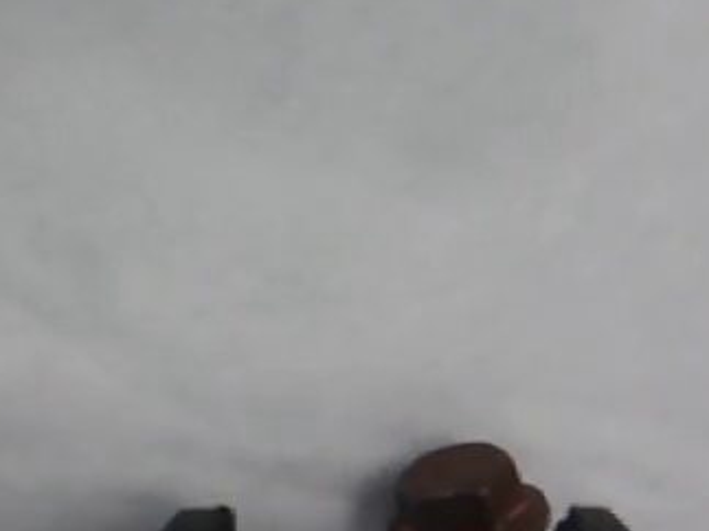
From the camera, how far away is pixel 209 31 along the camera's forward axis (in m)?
0.131

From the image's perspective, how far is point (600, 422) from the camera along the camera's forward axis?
0.501 ft

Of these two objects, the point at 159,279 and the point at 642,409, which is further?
the point at 642,409

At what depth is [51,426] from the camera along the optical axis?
0.125 m

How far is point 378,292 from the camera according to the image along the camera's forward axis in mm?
140

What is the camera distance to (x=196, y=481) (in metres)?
0.132

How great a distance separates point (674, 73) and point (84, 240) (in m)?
0.088

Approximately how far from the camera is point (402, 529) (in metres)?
0.133

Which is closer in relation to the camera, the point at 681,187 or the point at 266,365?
the point at 266,365

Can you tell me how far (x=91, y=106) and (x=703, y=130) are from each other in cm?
8.9

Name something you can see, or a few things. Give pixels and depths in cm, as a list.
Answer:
- rusty brown flanged metal bolt (466, 512): 12.9 cm

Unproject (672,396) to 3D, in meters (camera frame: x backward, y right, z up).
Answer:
(-0.157, 0.047, -0.019)

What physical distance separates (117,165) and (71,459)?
3.5cm

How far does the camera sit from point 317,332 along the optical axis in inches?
5.39

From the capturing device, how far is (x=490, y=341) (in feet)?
0.479

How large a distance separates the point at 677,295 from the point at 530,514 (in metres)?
0.046

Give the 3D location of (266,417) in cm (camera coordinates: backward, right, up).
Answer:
(-13.5, -1.1, -1.9)
